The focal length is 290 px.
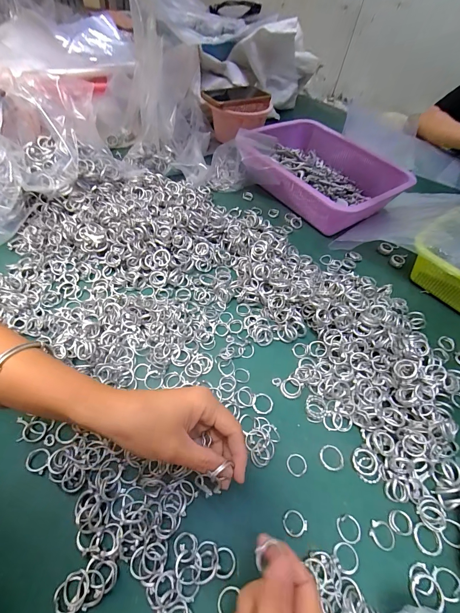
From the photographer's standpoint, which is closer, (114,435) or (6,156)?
(114,435)

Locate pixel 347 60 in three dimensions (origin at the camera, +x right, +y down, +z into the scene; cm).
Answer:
(57.5, -121.0, 144.7)

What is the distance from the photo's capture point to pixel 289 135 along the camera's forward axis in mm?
635

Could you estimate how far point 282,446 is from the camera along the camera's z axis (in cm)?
30.7

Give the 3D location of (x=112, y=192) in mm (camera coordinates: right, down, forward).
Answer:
(-196, -191, 493)

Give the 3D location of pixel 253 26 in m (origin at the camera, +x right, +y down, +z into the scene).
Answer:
(0.054, -0.650, 0.684)

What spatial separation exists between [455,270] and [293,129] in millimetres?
439

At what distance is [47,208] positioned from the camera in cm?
48.5

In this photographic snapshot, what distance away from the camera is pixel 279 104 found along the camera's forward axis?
0.823 m

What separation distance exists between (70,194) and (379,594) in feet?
2.002

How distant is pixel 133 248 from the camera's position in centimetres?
43.2

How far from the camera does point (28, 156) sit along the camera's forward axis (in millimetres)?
469

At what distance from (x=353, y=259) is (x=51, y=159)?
1.682ft

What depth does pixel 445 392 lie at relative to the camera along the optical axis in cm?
33.6

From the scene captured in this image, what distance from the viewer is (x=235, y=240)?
0.476 meters

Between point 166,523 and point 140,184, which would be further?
point 140,184

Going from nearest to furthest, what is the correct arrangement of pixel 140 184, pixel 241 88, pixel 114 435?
pixel 114 435, pixel 140 184, pixel 241 88

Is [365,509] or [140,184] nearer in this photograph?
[365,509]

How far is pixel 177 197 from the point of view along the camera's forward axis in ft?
1.578

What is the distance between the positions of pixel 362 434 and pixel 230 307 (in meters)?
0.222

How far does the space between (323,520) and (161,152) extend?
641 millimetres

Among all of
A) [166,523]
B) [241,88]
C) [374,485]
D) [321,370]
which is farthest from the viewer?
[241,88]

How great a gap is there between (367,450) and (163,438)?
8.45 inches
